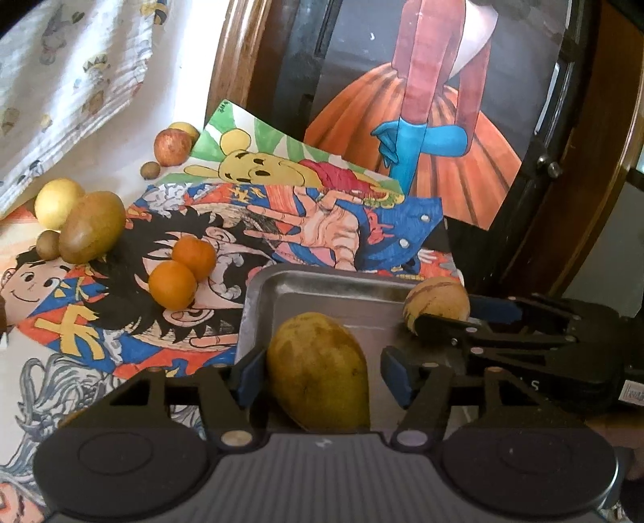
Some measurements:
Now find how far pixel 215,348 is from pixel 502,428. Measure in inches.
6.5 in

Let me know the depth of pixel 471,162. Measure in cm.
69.4 cm

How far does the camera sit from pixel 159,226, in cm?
26.6 cm

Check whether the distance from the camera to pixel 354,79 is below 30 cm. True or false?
false

